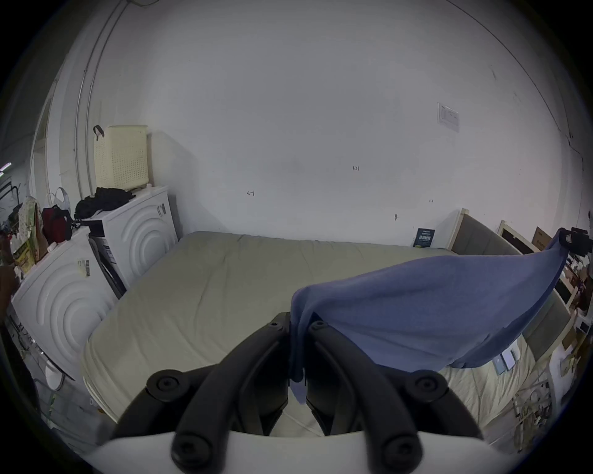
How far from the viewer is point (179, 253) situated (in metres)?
0.858

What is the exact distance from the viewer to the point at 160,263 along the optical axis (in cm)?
76.4

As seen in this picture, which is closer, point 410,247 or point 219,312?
point 219,312

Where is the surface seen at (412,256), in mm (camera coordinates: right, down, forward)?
(752, 121, 984)

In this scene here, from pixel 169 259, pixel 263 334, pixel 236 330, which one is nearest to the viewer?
pixel 263 334

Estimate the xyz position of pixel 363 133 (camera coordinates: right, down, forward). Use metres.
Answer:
(0.394, -0.613, 0.870)

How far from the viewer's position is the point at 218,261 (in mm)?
835

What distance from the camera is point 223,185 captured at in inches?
42.03

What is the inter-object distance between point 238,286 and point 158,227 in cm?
74.4

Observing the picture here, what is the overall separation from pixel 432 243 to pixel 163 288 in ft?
5.791

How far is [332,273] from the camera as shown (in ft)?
2.665

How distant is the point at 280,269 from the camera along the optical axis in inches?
32.30

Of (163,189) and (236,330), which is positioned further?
(163,189)

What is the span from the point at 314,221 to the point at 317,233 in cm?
8.7

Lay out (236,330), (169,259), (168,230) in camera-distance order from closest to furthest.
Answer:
(236,330) < (169,259) < (168,230)

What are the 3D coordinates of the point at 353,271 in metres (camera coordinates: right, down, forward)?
(0.283, 0.169, 0.831)

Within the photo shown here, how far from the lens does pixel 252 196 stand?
1091mm

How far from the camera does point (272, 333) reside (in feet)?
0.270

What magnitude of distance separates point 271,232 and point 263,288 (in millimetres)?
554

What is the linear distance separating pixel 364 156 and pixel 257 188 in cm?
69.5

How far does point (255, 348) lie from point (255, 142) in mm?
1096

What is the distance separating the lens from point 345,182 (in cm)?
101.2
